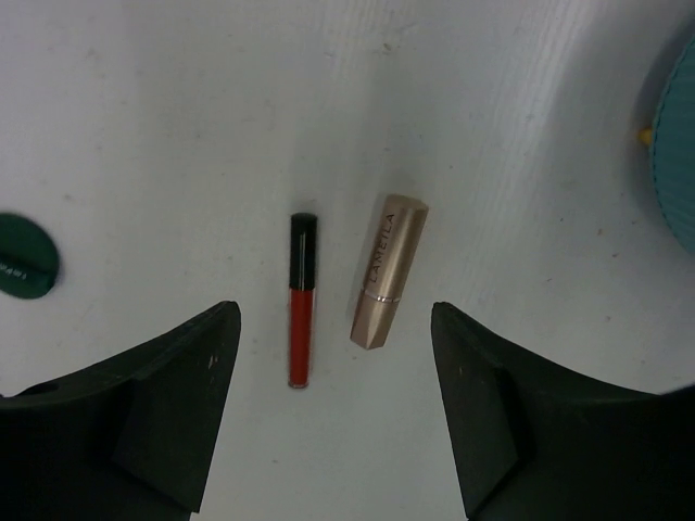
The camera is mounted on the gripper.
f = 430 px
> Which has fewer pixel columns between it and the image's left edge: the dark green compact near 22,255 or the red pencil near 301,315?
The dark green compact.
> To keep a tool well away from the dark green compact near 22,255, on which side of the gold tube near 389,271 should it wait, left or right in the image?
Right.
